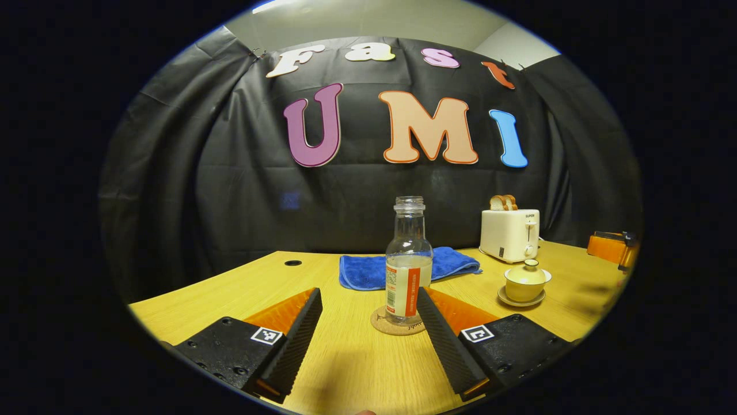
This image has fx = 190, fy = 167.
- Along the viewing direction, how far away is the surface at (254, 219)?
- Around 62 centimetres.
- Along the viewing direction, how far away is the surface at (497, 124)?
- Around 54 centimetres.
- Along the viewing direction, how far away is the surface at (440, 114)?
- Around 56 centimetres.
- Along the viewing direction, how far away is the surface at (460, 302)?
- Around 10 centimetres.
